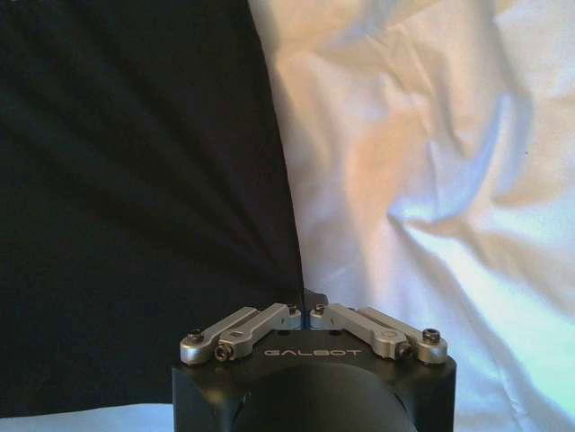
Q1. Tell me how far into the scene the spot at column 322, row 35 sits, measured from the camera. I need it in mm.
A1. approximately 314 mm

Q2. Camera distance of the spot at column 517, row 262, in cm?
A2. approximately 24.6 cm

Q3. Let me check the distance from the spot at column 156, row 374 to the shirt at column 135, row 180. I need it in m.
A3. approximately 0.151 m

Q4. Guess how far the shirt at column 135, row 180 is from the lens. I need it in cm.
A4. approximately 28.6 cm

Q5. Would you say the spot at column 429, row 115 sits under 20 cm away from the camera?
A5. no

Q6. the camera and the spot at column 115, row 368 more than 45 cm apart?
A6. no

